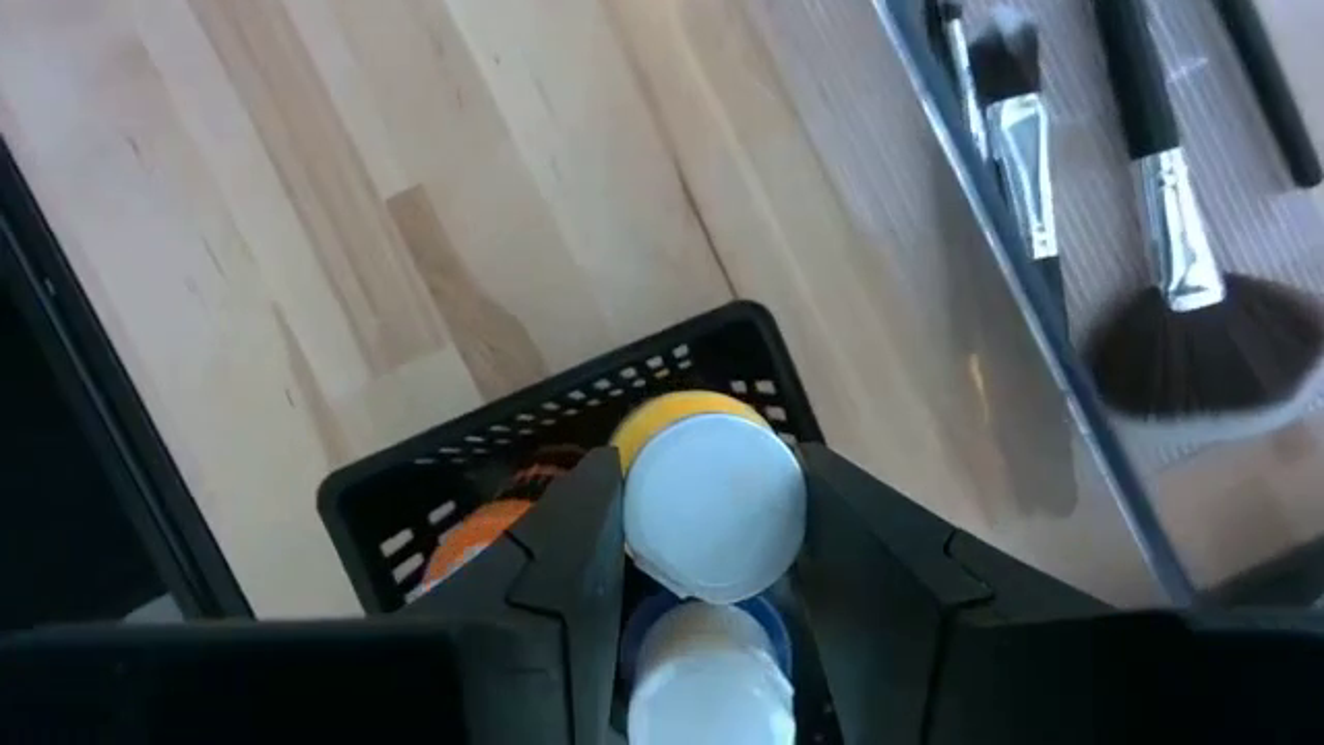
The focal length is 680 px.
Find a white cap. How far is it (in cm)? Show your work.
Location: (712, 503)
Opposite edges: (714, 414), (714, 603)
Apparent size = 603 − 414 = 189 px
True size ≈ 2.7 cm
Distance = focal length × true size / apparent size = 680 × 2.7 / 189 = 9.7 cm
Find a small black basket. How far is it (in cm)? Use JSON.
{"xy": [447, 487], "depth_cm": 19.2}
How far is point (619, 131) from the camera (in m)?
0.20
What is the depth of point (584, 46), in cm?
20.3
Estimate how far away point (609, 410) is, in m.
0.18
